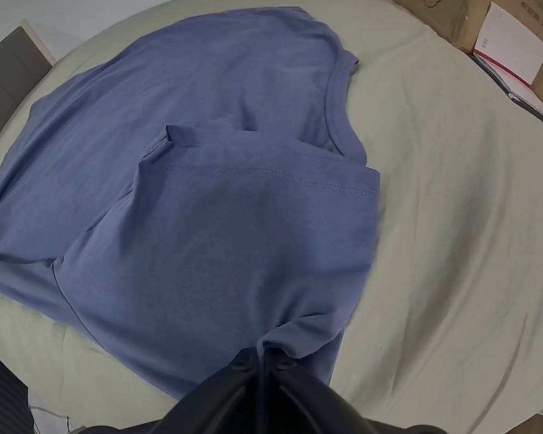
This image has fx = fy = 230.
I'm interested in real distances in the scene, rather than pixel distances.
As the crow flies, point (452, 220) to point (322, 137) is 11.4 centimetres.
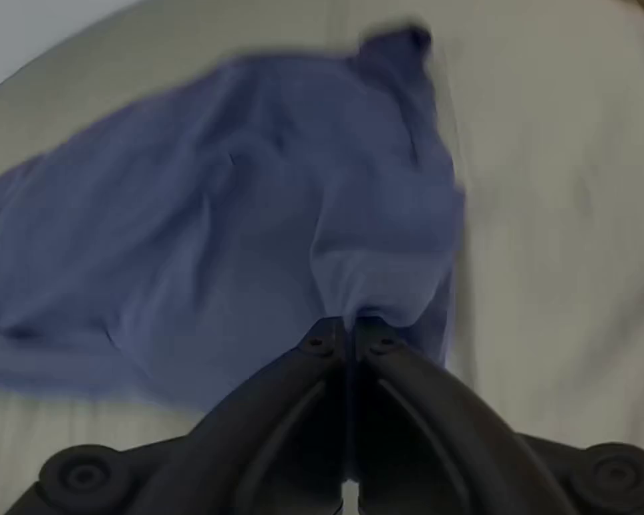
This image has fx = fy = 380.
As the crow flies, point (596, 35) to point (439, 94) is 16.6 centimetres.
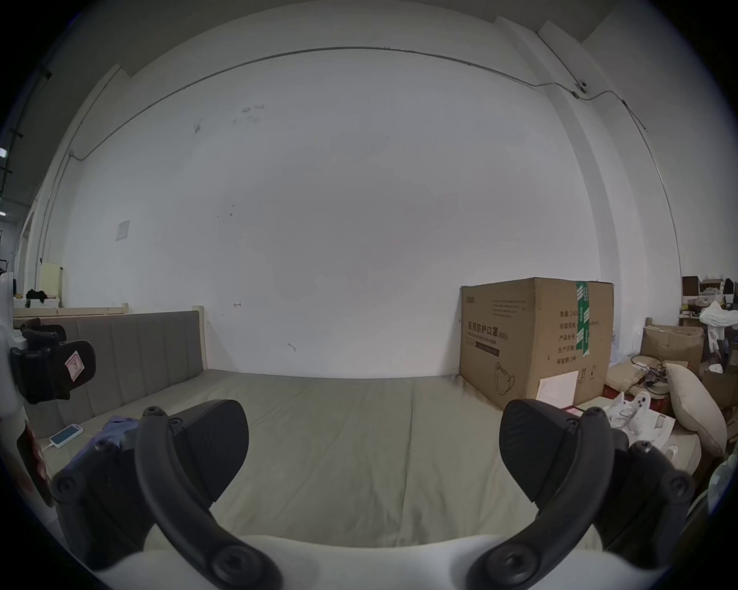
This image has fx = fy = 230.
As the crow flies, point (395, 380) to point (203, 263) is 132.4 centimetres.
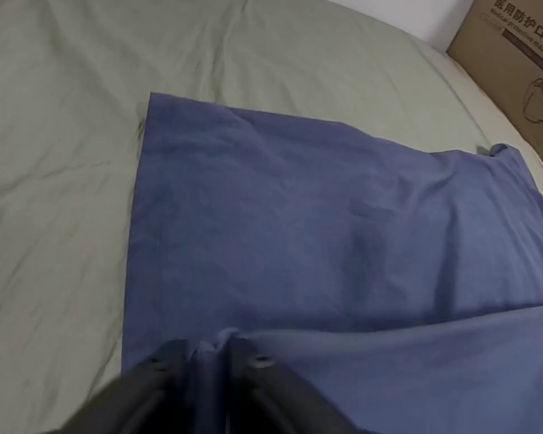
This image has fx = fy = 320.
As the crow flies, point (20, 156) to point (354, 200) is 25.2 centimetres.
